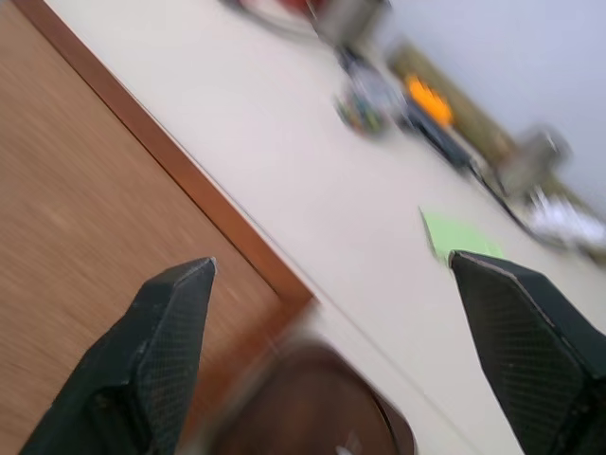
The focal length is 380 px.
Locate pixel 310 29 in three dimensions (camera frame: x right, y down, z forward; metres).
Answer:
(0.016, -0.264, 0.492)

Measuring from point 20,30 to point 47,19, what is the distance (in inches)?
1.09

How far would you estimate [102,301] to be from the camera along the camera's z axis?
15.6cm

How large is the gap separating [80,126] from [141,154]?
3.4 centimetres

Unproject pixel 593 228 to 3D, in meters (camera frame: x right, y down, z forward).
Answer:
(0.385, 0.001, 0.480)

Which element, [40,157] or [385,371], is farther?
[385,371]

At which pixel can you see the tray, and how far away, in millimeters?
[303, 407], 172 millimeters

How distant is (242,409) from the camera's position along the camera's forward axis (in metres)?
0.16

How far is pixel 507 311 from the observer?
75 millimetres

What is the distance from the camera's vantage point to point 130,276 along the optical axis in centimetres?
16.8

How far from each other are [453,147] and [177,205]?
0.40m

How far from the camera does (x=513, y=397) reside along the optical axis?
7.3cm

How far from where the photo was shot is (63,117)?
0.20m

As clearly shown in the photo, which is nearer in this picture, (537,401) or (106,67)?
(537,401)

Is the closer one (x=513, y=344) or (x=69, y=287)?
(x=513, y=344)

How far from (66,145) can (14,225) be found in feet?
0.18

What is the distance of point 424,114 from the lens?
50.2 cm

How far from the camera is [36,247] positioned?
0.511 ft
